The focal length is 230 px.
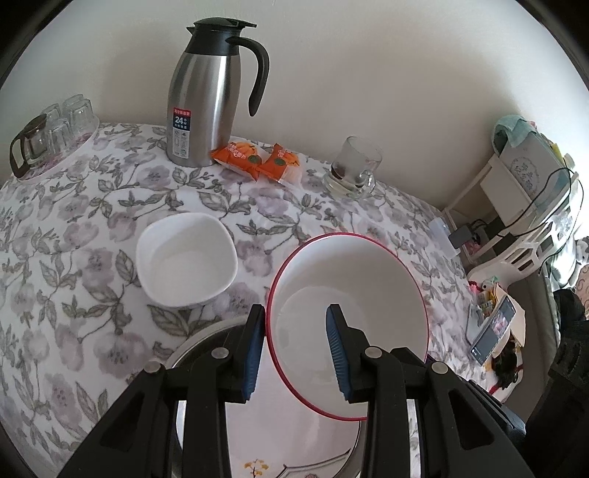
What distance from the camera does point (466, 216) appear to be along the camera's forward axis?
2.138ft

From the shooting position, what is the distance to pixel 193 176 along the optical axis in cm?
35.6

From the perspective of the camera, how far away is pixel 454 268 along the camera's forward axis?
48.2 cm

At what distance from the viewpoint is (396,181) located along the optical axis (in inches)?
22.97

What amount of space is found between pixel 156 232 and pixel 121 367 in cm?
16.7

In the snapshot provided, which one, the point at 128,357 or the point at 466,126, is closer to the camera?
the point at 128,357

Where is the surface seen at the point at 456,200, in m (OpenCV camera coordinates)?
(0.542, -0.174, 0.597)

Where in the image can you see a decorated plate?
[294, 452]

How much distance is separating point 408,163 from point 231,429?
2.215 ft

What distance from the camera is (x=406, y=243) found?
0.45m

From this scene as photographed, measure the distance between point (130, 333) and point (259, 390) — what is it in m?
0.16

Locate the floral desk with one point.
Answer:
(92,228)

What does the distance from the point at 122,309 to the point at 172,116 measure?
0.997ft

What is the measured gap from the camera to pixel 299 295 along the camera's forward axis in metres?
0.16

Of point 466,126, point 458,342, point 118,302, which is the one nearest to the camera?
point 118,302

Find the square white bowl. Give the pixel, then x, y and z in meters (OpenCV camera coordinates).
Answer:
(185, 259), at (-0.142, 0.008, 0.275)

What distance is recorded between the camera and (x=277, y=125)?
1.513ft

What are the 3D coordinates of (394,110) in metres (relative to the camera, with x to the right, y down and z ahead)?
(0.237, -0.336, 0.415)

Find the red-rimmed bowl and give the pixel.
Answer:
[351, 320]

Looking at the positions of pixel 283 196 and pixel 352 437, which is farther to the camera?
pixel 283 196

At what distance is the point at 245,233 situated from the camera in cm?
33.0
